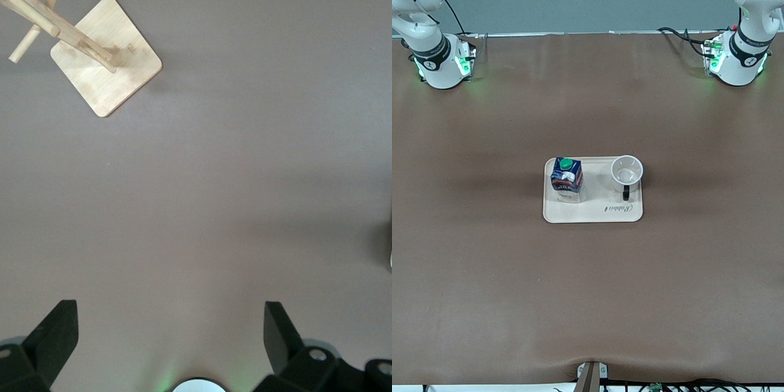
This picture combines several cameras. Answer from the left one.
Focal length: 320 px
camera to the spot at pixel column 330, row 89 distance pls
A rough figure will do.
approximately 58 centimeters

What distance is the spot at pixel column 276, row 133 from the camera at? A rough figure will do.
approximately 61 centimeters

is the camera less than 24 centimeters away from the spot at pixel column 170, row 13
nope

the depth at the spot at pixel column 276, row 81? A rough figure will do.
approximately 59 centimeters

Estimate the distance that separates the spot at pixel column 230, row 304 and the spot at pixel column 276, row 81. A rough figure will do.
approximately 46 centimeters

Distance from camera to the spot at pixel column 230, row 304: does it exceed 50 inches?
nope

